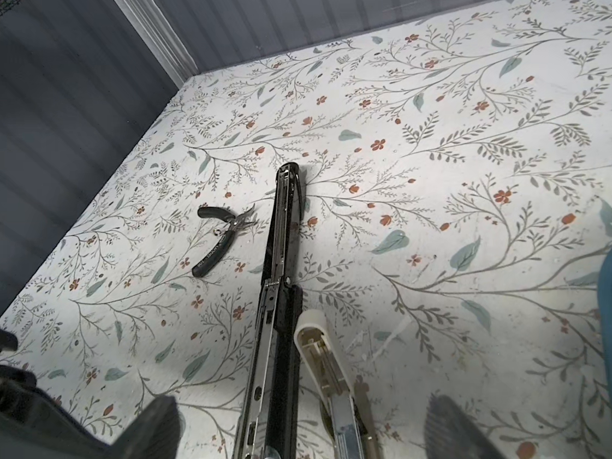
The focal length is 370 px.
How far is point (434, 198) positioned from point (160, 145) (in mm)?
504

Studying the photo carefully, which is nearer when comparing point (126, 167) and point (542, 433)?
point (542, 433)

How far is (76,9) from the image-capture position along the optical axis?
63.7 cm

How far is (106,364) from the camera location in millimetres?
389

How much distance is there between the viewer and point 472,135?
351mm

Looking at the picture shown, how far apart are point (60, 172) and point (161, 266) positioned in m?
0.345

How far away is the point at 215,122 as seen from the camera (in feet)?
1.988

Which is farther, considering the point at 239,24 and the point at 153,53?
the point at 153,53

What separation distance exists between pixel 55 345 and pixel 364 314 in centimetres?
38.2

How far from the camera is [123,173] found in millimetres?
642

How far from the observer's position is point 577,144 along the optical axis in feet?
0.978

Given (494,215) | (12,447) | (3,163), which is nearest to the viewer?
(12,447)

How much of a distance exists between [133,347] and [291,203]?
0.216 metres

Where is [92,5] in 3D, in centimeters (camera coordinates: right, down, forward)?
(-39.8, -39.2, 65.8)

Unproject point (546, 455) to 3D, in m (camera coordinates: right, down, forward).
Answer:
(0.128, 0.112, 0.204)

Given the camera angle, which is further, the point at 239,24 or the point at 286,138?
the point at 239,24

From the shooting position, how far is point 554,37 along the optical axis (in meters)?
0.377

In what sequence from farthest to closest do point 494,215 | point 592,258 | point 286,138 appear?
point 286,138
point 494,215
point 592,258

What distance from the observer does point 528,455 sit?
20.8 centimetres

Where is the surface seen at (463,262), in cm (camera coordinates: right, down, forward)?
(12.0, 2.3, 28.4)

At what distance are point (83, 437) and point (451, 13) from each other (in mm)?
564

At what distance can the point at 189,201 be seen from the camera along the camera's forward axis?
0.501 m

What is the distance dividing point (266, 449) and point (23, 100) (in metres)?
0.636
